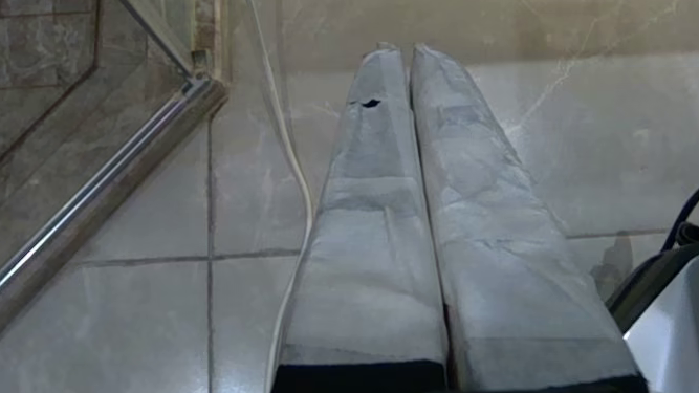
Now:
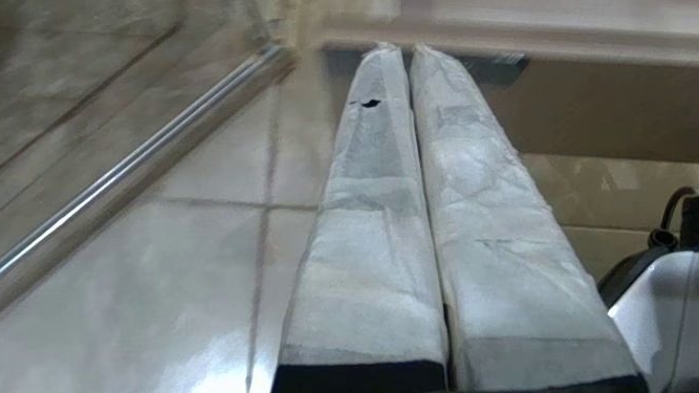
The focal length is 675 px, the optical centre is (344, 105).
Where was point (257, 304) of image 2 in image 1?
[211, 367]
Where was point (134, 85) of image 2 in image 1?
[48, 140]
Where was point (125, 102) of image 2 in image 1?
[40, 161]
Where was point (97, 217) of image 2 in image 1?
[21, 294]
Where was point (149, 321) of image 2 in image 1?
out of view
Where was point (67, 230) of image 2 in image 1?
out of view
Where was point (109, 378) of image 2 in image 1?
out of view
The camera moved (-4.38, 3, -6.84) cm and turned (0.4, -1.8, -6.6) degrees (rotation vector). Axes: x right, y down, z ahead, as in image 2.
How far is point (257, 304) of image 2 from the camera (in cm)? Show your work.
Match in image 1: (211, 367)
Lens distortion: small
With the camera's turn undone = (211, 367) rotated by (-0.4, 1.8, 6.6) degrees = (203, 355)
Disparity in x = 203 - 257 = -54 px
Pixels from centre = 203 - 344 = -141 px
Depth = (focal length * move right - pixels from centre * move ahead) / disparity = (675 * (-4.38) - (-141) * (-6.84)) / (-54) = (-2956.5 - 964.44) / (-54) = -3920.94 / (-54) = 72.6 cm
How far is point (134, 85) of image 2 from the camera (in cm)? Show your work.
Match in image 1: (48, 140)
Lens distortion: small
With the camera's turn undone = (48, 140) rotated by (-0.4, 1.8, 6.6) degrees = (71, 112)
Disparity in x = 71 - 134 = -63 px
Pixels from centre = 71 - 344 = -273 px
Depth = (focal length * move right - pixels from centre * move ahead) / disparity = (675 * (-4.38) - (-273) * (-6.84)) / (-63) = (-2956.5 - 1867.32) / (-63) = -4823.82 / (-63) = 76.6 cm
